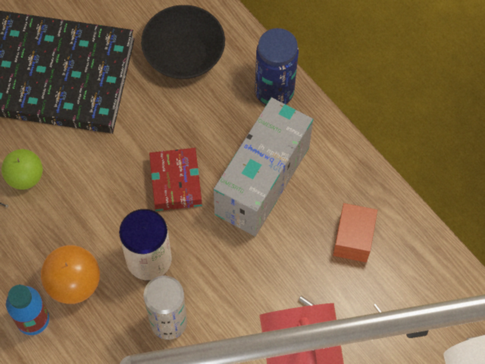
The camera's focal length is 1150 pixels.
(1) From where this photo was taken, how far away is the box at pixel <262, 167>? A rough figure will do.
Solution: 1.6 m.
(2) Is point <189, 206> less than 4 m away from where the picture was taken?
Solution: Yes.
(3) Q: distance between the box at pixel <262, 167> and the bottle at pixel <27, 309>? A rough figure will do.
Solution: 0.4 m.
